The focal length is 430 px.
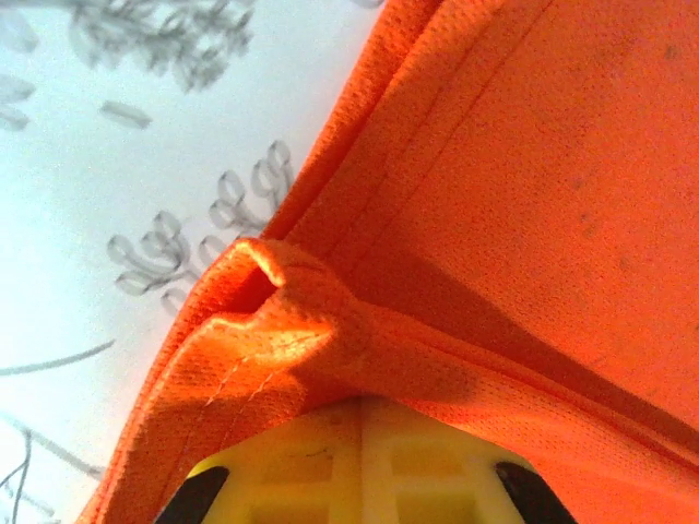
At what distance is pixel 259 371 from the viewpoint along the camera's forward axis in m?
0.073

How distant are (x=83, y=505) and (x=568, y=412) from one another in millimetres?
104

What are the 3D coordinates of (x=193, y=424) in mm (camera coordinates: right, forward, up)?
(-28, 75, -29)

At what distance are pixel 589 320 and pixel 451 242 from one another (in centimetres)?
4.3

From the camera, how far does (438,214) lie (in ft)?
0.253

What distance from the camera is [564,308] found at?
0.306 feet

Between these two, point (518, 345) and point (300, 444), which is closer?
point (300, 444)

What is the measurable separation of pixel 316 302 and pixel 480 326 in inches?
1.60

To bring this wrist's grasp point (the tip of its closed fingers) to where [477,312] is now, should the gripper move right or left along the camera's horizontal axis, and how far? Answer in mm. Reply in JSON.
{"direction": "right", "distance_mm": 24}

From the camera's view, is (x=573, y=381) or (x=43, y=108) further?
(x=573, y=381)

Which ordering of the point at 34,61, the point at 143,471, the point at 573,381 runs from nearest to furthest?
the point at 34,61
the point at 143,471
the point at 573,381

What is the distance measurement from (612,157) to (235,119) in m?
0.071

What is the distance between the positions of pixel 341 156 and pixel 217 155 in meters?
0.019

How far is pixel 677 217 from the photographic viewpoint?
9.2 centimetres

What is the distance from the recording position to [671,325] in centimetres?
10.4

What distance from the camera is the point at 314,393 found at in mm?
80

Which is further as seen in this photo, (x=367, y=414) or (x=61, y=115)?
(x=367, y=414)

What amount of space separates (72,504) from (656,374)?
0.138 metres

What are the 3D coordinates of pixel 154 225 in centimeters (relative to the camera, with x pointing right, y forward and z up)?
(-3.1, 6.7, 0.6)

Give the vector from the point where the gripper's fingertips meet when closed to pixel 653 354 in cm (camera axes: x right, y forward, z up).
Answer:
(7.4, 1.3, 1.1)

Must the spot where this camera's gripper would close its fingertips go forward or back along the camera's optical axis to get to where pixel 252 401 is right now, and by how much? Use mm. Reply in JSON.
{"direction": "back", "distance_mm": 17}

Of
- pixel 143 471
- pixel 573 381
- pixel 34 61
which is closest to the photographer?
pixel 34 61

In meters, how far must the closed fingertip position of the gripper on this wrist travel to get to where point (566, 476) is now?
0.062

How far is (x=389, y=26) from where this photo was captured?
0.211ft

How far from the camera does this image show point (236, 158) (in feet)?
0.217

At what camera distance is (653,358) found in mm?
107

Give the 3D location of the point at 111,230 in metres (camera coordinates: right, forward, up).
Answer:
(-0.037, 0.065, 0.005)
